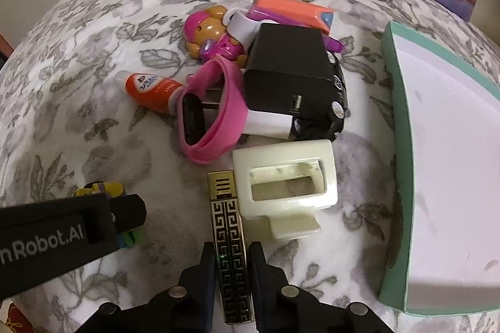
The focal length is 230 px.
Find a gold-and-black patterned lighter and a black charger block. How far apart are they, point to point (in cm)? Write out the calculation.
Gold-and-black patterned lighter: pixel (229, 228), depth ~ 11.2 cm
Black charger block: pixel (290, 80), depth ~ 9.1 cm
Gap in the image plane ~ 7.3 cm
Depth gap = 11.2 - 9.1 = 2.1 cm
Distance = sqrt(gap in the image plane**2 + depth gap**2) = sqrt(7.3**2 + 2.1**2) = 7.6 cm
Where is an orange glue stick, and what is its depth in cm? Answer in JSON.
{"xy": [153, 91], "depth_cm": 14.0}
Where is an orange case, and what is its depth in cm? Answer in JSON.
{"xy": [290, 10], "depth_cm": 13.4}
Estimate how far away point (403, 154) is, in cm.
10.9
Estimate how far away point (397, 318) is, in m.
0.099
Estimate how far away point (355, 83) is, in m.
0.143
